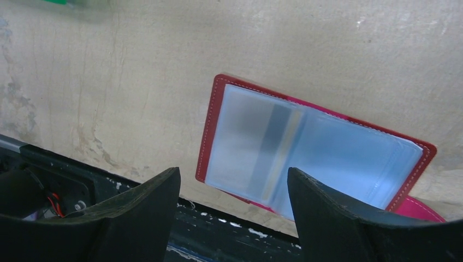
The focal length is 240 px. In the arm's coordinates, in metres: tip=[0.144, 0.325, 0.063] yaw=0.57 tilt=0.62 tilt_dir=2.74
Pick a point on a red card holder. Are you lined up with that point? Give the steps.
Red card holder: pixel (271, 133)
Where the gripper would land if it went straight down: (256, 149)
Error right in the picture ≈ 0.012 m
Error up in the picture ≈ 0.015 m
Picture right, in the arm's axes = (cos(yaw), sin(yaw)) = (cos(0.57), sin(0.57)) = (0.842, 0.540)
Picture up, in the arm's axes = (-sin(yaw), cos(yaw)) = (-0.540, 0.842)
Move = error right × picture right + error up × picture up = 0.012 × (0.842, 0.540) + 0.015 × (-0.540, 0.842) = (0.002, 0.019) m
Goal = tip + move = (0.144, 0.325) + (0.002, 0.019) = (0.146, 0.344) m
Distance to move = √(0.002² + 0.019²) = 0.019 m
Lined up (within 0.02 m)? 0.019 < 0.02, so yes
